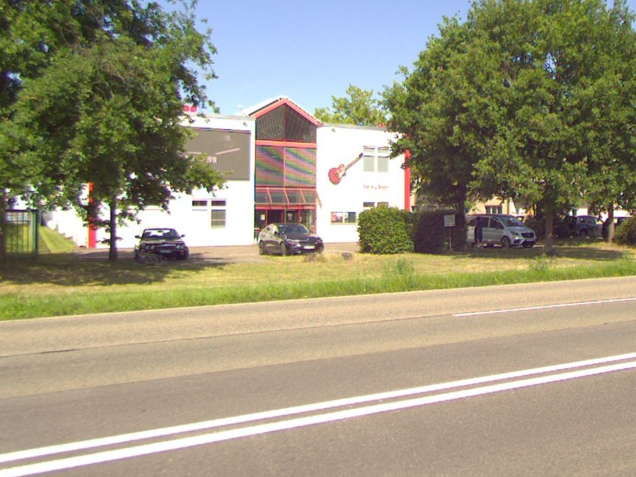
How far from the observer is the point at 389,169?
4352 cm

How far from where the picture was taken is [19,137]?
14674mm

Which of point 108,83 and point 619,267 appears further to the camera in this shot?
point 108,83

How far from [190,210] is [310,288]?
2810 centimetres

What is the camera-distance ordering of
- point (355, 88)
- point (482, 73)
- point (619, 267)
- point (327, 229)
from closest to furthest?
1. point (619, 267)
2. point (482, 73)
3. point (327, 229)
4. point (355, 88)

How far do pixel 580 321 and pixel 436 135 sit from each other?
18.1 meters

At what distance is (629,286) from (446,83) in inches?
566

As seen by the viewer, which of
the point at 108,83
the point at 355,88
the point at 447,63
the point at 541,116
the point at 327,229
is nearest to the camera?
the point at 108,83

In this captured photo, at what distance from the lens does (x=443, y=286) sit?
39.0 ft

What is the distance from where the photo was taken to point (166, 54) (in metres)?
17.1

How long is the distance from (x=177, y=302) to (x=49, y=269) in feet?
30.7

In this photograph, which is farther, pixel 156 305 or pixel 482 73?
pixel 482 73

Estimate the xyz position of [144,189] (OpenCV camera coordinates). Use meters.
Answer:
(-7.04, -1.99, 27.33)

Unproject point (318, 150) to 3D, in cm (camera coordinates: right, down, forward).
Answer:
(10, -562, 4185)

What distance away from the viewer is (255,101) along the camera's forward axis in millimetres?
43452

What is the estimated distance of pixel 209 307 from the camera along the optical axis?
9.95 meters

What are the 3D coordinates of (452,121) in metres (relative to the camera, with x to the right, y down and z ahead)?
(4.98, -4.16, 22.69)

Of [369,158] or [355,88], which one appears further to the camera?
[355,88]

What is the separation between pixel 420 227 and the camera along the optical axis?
30332mm

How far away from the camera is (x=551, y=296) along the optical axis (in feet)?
32.8

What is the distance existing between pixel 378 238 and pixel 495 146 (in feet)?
26.4

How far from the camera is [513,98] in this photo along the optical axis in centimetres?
2215

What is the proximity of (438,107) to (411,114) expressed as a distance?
19.4 ft
